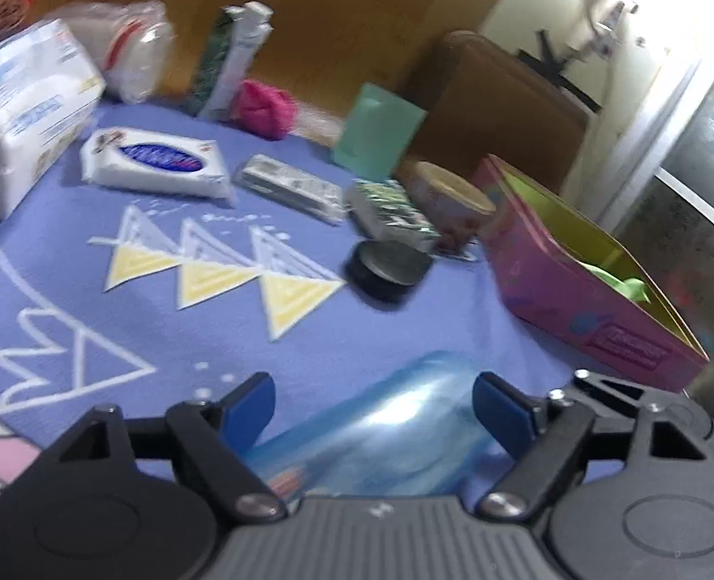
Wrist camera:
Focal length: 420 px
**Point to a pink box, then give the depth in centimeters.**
[589, 273], 31 cm

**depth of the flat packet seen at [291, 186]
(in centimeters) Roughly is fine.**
30 cm

